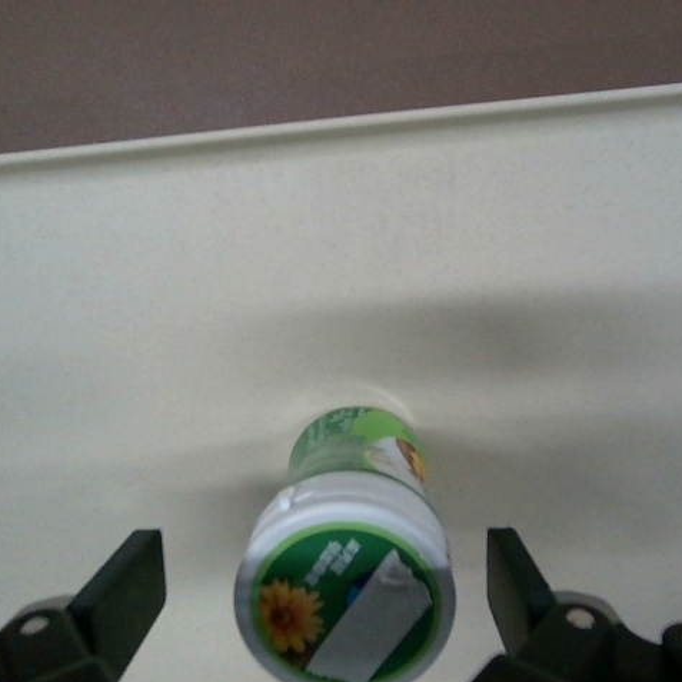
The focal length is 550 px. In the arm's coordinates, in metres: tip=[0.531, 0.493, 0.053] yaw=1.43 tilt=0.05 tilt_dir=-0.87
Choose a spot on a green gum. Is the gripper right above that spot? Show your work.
Green gum: at (345, 571)
Going straight down, the gripper lands at: (328, 533)
Offset right in the image ~ 0.006 m
Offset up in the image ~ 0.002 m
Image right, in the arm's axes = (cos(yaw), sin(yaw)) = (cos(1.43), sin(1.43)) = (0.140, 0.990)
Image up, in the arm's axes = (-sin(yaw), cos(yaw)) = (-0.990, 0.140)
Move = offset right * image right + offset up * image up = 0.006 * (0.140, 0.990) + 0.002 * (-0.990, 0.140) = (-0.001, 0.006) m
Goal = tip + move = (0.531, 0.493) + (-0.001, 0.006) = (0.530, 0.499) m
Length of the move = sqrt((-0.001)**2 + 0.006**2) = 0.006 m
Lined up (within 0.02 m)? 0.006 < 0.02, so yes
